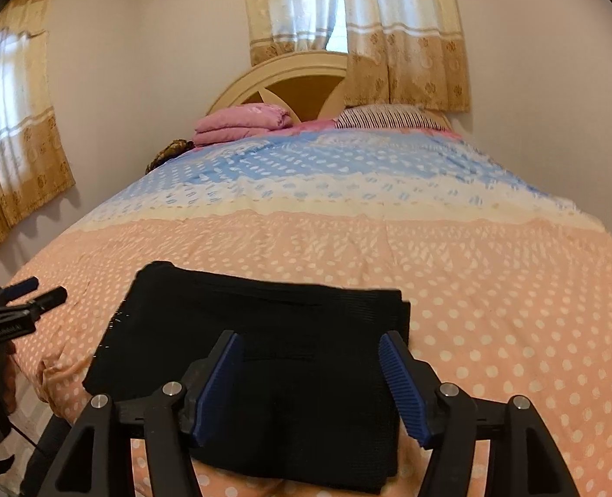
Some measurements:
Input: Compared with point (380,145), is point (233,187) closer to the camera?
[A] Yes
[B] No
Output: [A] Yes
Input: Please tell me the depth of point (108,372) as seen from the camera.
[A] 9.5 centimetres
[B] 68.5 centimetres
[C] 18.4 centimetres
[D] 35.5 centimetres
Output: [C] 18.4 centimetres
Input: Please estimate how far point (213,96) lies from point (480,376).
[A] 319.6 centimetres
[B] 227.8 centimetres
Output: [B] 227.8 centimetres
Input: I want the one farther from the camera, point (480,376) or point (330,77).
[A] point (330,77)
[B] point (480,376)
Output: [A] point (330,77)
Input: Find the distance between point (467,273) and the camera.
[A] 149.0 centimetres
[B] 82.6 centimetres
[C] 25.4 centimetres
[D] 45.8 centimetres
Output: [C] 25.4 centimetres
